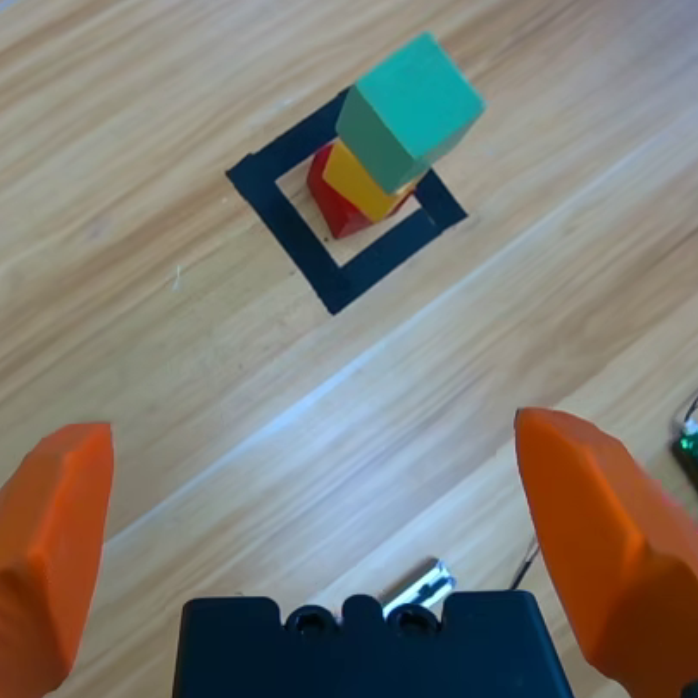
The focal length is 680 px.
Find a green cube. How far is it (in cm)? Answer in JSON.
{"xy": [416, 104], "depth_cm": 28.5}
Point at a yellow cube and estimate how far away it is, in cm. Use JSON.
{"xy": [347, 173], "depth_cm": 33.8}
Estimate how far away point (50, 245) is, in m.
0.377
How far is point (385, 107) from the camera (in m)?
0.284
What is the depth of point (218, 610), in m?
0.080
